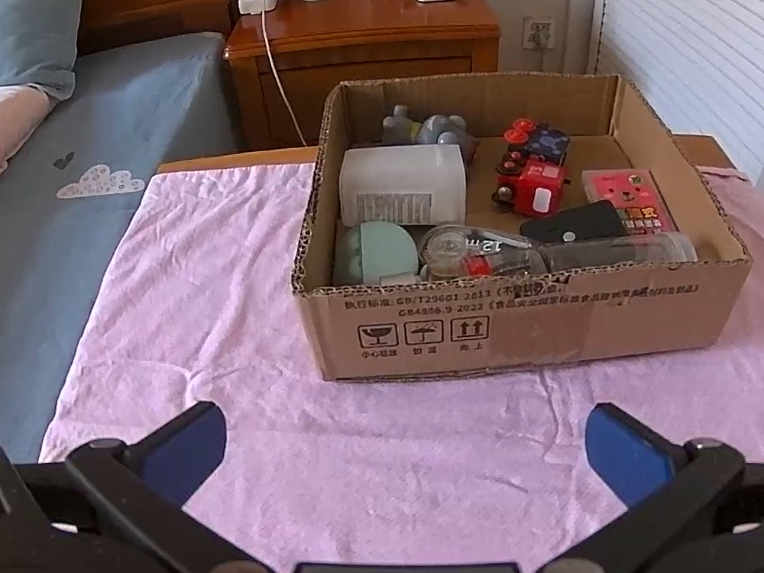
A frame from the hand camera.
If you index the photo as a matrix with rows counted from the top, does the black remote sit in a later row than the grey toy? yes
Which side of the image centre is crowded by the black remote, right or left? right
If you cropped inward from the left edge of this photo, which would be cut off first, the grey toy or the black remote? the grey toy
Ignoring the half of the frame that the part of the pink cloth at pixel (230, 311) is in, which half remains to look at, right or left? right
Which of the black remote or the grey toy survives longer if the picture is cropped downward from its top? the black remote
